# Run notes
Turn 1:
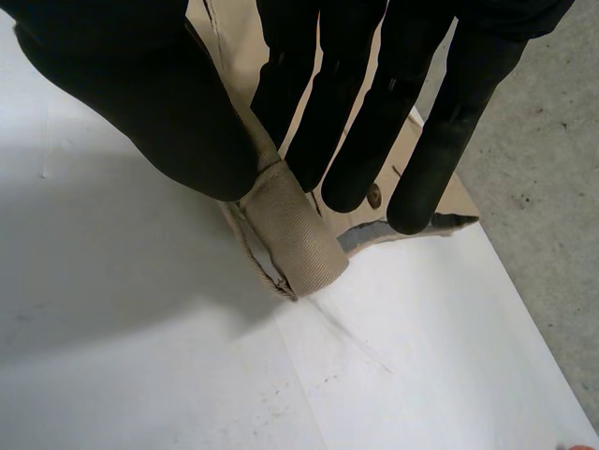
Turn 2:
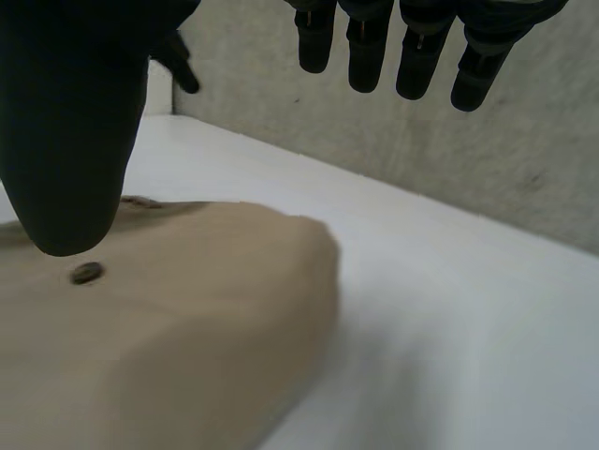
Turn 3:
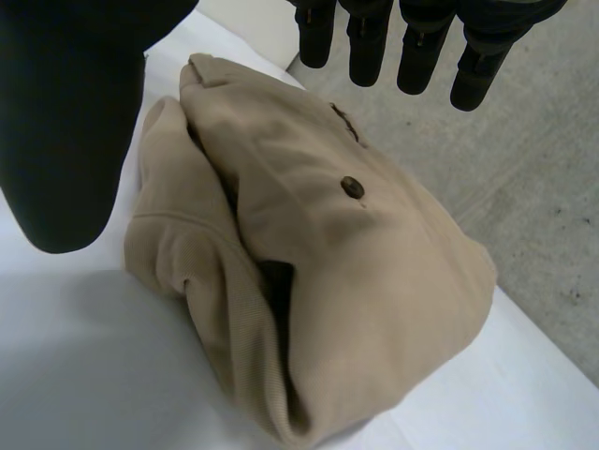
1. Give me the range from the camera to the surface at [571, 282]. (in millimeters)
578
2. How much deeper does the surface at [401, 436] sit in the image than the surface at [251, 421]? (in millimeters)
43
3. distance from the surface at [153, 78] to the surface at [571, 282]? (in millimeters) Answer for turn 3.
655
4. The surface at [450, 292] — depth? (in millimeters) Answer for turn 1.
345
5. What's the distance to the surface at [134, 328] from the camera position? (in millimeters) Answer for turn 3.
133
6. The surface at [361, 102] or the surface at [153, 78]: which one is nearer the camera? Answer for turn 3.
surface at [153, 78]
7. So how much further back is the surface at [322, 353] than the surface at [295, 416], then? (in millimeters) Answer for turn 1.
29
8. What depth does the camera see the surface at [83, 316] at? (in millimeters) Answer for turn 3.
126
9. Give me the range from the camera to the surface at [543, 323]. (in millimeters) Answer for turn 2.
331
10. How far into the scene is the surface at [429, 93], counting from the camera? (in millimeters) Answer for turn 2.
568
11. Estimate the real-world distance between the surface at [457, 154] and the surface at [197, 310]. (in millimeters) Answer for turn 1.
108
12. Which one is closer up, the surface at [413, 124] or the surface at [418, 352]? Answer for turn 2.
surface at [418, 352]
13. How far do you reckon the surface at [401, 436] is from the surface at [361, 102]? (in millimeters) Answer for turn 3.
753
